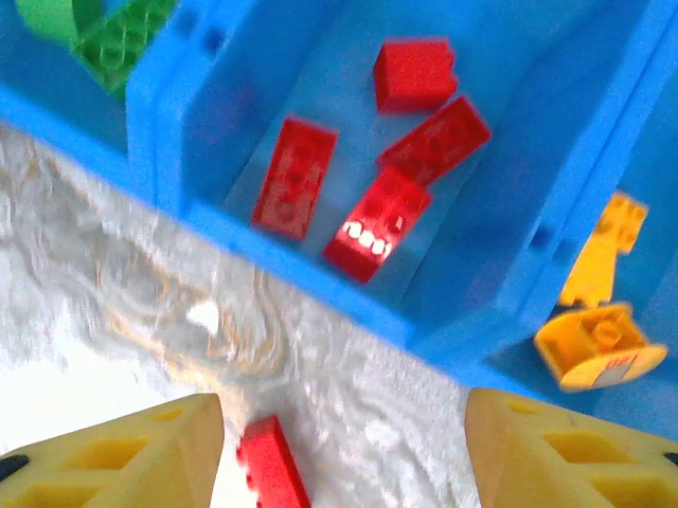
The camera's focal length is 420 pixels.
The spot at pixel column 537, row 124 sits 211mm from the camera.
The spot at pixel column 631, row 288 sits 277mm from the camera.
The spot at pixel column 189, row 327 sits 251mm from the camera.
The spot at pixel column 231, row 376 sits 253mm from the camera.
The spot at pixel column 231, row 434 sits 252mm from the camera.
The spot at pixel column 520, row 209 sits 176mm from the camera.
